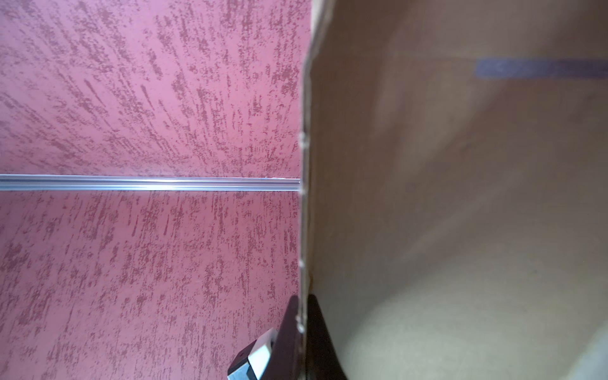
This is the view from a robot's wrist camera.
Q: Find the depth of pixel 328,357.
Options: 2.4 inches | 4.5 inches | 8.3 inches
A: 2.4 inches
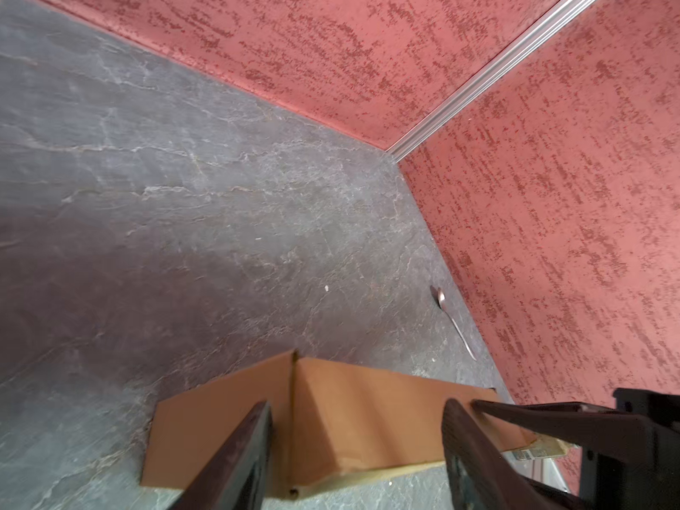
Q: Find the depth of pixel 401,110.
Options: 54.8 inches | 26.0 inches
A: 26.0 inches
